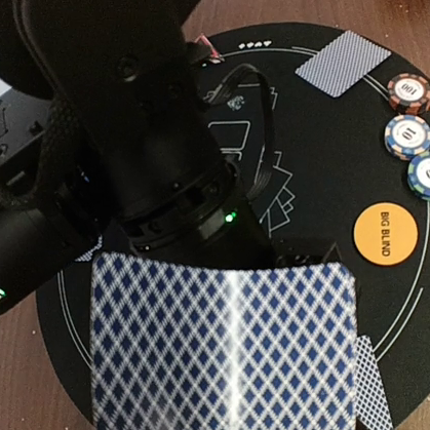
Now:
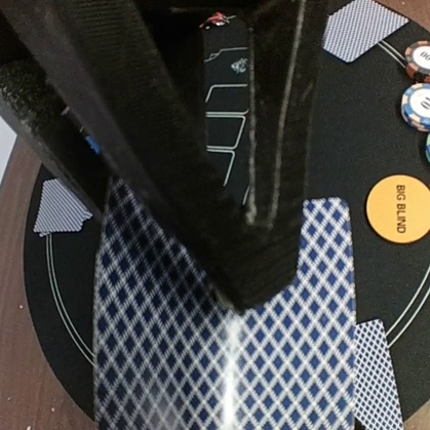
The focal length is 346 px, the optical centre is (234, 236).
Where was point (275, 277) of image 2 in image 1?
moved
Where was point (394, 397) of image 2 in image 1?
[384, 404]
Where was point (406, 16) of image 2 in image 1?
[389, 49]
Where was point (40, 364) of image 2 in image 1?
[54, 386]
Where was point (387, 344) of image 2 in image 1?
[375, 357]
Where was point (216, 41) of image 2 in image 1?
[212, 80]
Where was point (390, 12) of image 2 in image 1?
[374, 46]
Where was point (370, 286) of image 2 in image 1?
[359, 306]
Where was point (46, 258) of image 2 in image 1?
[58, 286]
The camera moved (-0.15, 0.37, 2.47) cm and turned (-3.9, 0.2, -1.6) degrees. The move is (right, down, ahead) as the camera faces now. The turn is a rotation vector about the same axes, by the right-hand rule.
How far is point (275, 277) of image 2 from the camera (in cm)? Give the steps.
Match in image 1: it moved, so can't triangulate
Depth ≈ 6.7 cm
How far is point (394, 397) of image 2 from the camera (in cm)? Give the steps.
Match in image 1: (384, 404)
Lens distortion: too large to triangulate
Depth ≈ 18.5 cm
